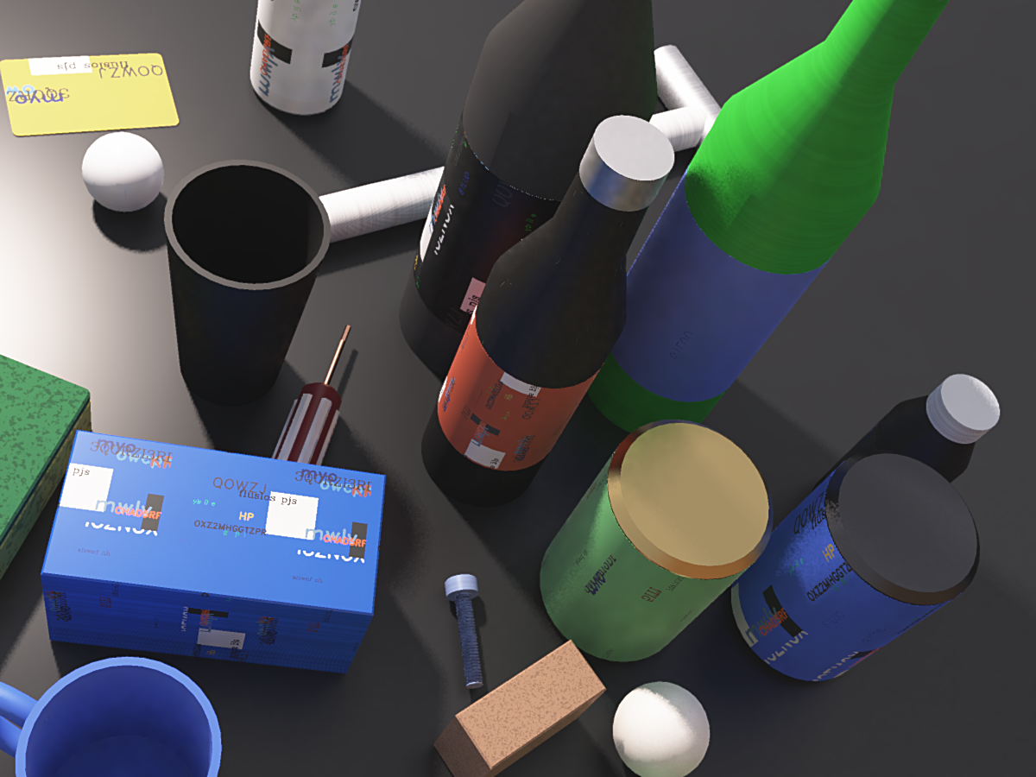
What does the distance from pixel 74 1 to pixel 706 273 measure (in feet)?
1.35

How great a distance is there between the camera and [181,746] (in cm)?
49.5

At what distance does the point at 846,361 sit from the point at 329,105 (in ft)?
1.10

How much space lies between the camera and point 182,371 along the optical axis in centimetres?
59.7

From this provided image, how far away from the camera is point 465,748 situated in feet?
1.68

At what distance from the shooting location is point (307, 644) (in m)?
0.52

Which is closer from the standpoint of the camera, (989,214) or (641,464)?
(641,464)

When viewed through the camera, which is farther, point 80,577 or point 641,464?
point 641,464

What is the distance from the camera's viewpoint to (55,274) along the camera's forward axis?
2.015 feet

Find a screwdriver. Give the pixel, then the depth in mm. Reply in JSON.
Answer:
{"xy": [312, 419], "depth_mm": 586}

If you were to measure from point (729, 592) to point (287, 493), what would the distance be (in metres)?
0.24

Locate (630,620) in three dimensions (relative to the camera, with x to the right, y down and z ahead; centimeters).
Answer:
(4.9, 10.1, 54.0)

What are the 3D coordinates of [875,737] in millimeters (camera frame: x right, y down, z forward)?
(174, 170, 602)

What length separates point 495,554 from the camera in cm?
59.9

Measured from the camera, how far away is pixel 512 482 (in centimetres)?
59.1

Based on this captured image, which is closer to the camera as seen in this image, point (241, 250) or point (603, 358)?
point (603, 358)

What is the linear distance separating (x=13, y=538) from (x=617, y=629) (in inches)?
10.34

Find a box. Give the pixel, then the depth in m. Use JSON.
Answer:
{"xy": [212, 554], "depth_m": 0.485}

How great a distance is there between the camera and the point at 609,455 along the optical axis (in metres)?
0.65
